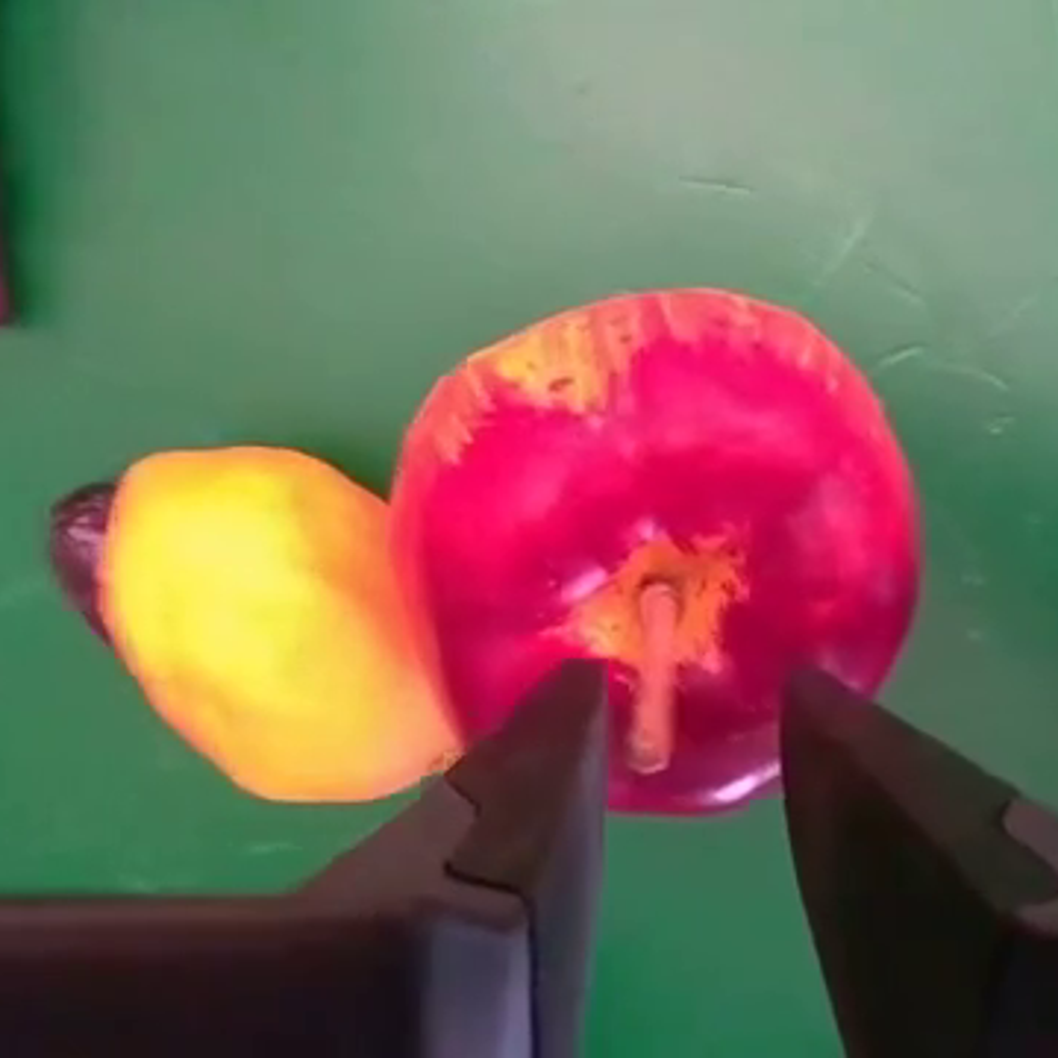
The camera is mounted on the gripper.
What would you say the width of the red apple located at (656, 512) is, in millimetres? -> 64 millimetres
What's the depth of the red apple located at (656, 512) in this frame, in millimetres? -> 112 millimetres
